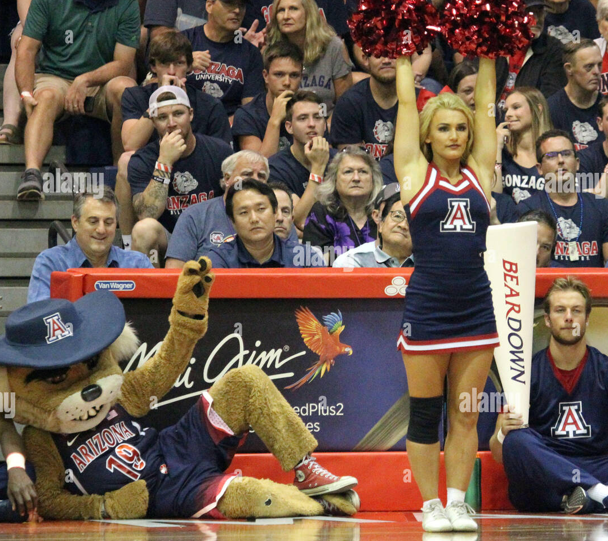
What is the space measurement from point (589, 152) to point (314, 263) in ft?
12.0

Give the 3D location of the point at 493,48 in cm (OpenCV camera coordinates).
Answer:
(84, -99, 1002)

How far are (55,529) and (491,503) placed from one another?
2.74 meters

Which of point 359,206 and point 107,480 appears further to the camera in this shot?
point 359,206

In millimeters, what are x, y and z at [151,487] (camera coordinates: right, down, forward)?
(-713, 1020, 10532)

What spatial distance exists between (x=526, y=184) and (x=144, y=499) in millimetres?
5899

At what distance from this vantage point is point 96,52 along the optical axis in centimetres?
1713

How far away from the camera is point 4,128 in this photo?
17011 mm

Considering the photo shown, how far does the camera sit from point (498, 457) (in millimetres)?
11409

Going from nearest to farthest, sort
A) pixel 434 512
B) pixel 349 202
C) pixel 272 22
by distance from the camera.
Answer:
pixel 434 512, pixel 349 202, pixel 272 22

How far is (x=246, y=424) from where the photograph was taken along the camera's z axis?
10.8 metres

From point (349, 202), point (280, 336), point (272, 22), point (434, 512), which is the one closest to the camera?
point (434, 512)

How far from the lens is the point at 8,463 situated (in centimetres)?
1025

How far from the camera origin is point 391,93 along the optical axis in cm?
1652

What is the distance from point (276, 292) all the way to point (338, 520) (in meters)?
1.51

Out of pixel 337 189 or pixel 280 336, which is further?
pixel 337 189

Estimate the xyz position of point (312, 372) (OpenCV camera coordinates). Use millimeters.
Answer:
(43, 520, 11443)

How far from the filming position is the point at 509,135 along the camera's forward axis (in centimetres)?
1615

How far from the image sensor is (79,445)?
1051cm

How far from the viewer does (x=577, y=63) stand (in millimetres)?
16789

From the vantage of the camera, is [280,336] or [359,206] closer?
[280,336]

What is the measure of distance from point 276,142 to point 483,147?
5897mm

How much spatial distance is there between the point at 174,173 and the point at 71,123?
221cm
